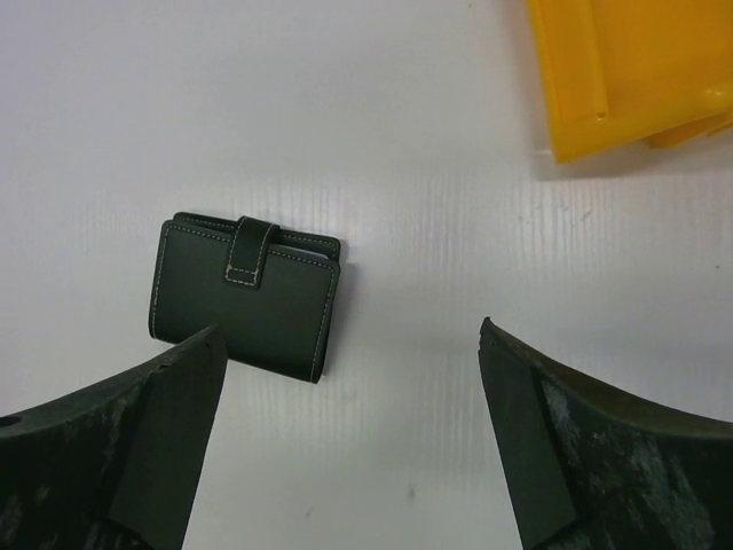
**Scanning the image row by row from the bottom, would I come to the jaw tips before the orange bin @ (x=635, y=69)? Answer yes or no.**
yes

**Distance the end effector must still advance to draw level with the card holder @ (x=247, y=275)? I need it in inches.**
3 inches

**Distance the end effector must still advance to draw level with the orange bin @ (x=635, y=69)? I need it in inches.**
5 inches

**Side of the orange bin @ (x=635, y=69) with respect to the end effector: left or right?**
right

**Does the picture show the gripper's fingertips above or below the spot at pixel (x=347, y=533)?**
above

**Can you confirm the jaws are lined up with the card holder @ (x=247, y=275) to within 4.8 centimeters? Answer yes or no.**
no

